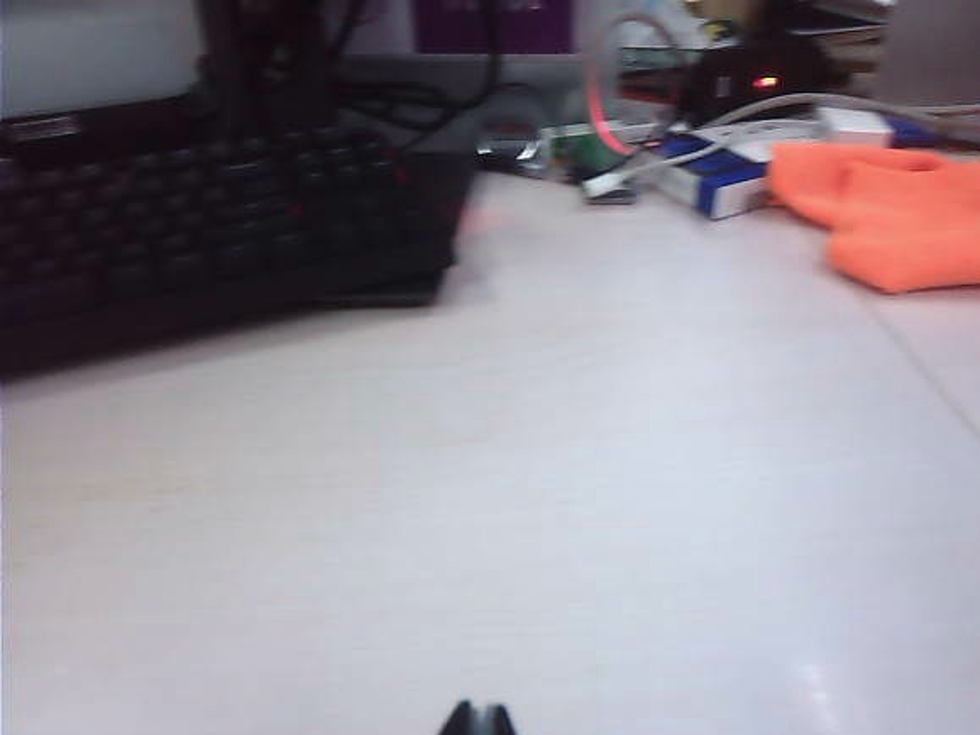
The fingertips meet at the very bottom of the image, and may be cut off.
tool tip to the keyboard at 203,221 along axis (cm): 32.2
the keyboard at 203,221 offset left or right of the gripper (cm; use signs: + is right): -17.2
